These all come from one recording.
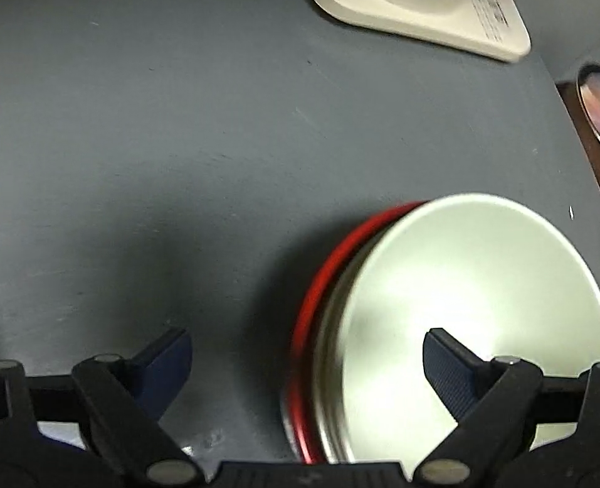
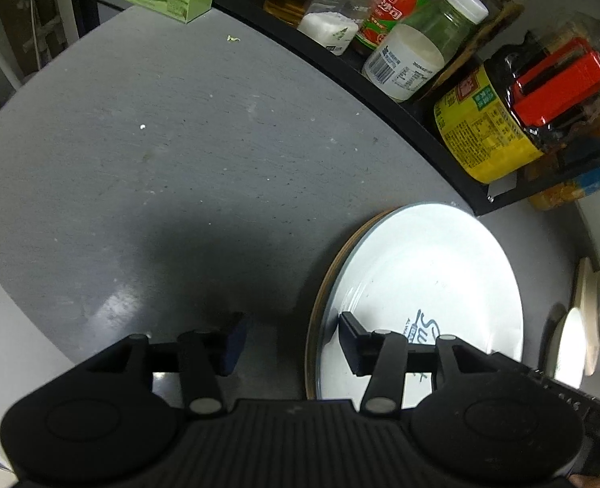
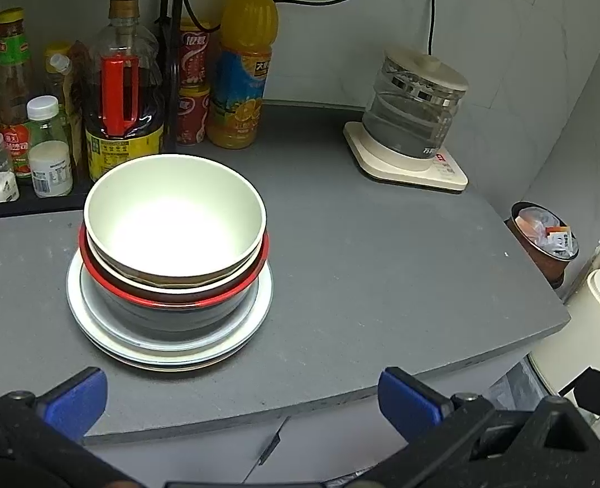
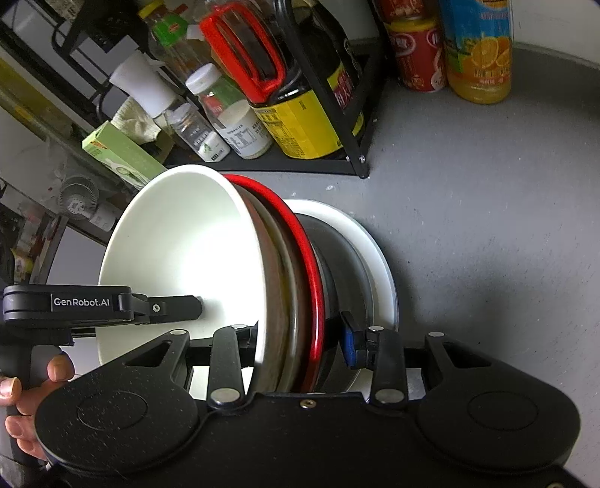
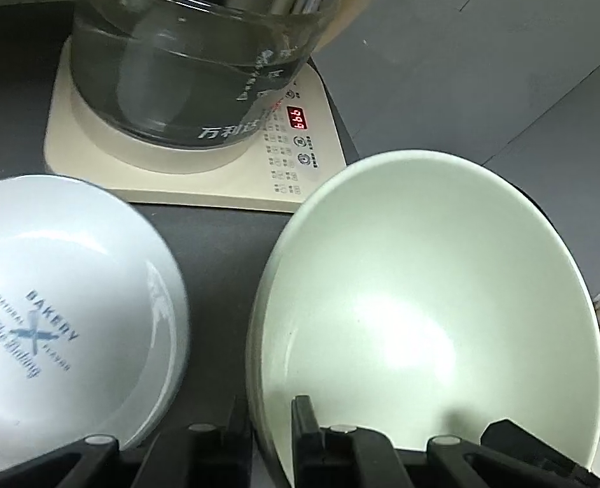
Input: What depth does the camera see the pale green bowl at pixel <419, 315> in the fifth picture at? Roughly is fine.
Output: around 19 centimeters
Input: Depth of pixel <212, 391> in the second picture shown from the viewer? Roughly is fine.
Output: around 6 centimeters
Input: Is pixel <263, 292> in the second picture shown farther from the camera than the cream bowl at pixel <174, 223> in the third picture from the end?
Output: no
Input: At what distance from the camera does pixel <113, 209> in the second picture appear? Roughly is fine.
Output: around 16 centimeters
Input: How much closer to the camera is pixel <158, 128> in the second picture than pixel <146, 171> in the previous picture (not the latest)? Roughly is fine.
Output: 21 centimeters
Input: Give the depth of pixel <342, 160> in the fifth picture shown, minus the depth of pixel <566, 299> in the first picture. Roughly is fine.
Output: 17 centimeters
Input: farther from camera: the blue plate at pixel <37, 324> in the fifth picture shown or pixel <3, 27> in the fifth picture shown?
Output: pixel <3, 27> in the fifth picture shown
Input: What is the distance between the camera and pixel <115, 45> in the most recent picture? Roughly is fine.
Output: around 22 centimeters
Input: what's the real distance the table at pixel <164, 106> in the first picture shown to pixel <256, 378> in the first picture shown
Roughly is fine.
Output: around 17 centimeters
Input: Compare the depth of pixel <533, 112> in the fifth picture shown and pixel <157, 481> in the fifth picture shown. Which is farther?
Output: pixel <533, 112> in the fifth picture shown
